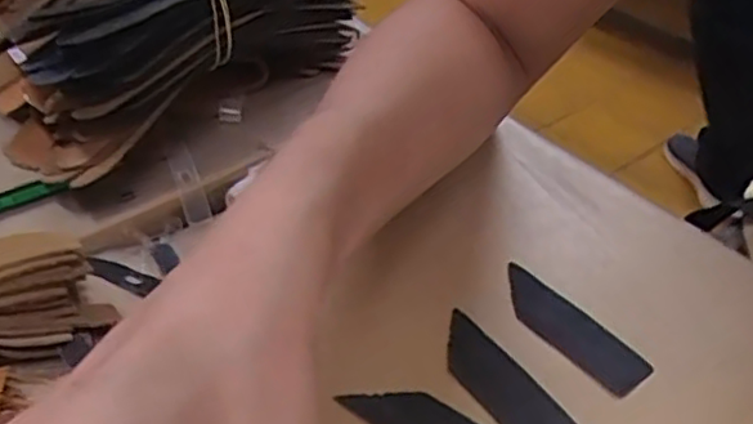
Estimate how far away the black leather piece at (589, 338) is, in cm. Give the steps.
Endpoints: (507, 272), (644, 380)
True span ≈ 6.7 cm
Span in the image = √((644 − 507)² + (380 − 272)²) = 174 px
Focal length ≈ 790 px
Depth = focal length × true span / span in the image = 790 × 6.7 / 174 = 30.4 cm
